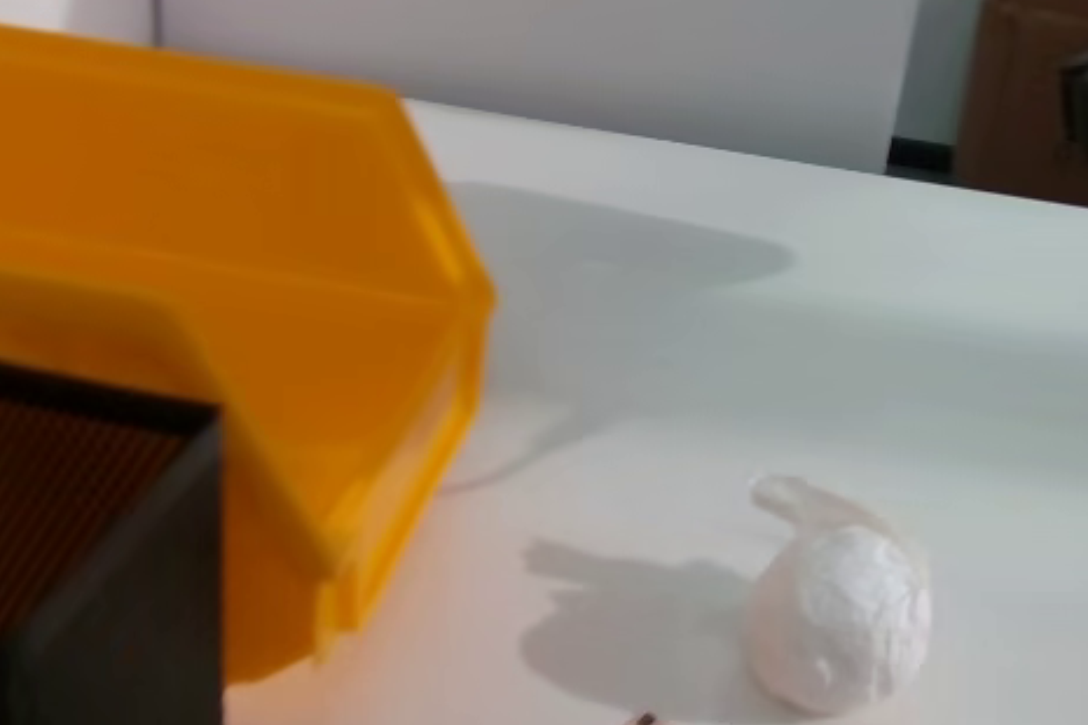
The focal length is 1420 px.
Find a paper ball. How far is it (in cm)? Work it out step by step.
Position in the image: (843, 623)
Endpoints: (832, 717), (845, 500)
Span in the image = sqrt((845 - 832)^2 + (717 - 500)^2) = 217 px
Physical span: about 5.8 cm
Depth = focal length * physical span / span in the image = 1420 * 5.8 / 217 = 38.0 cm
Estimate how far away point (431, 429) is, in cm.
39.7
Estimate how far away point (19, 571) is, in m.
0.295
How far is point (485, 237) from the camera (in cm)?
60.9
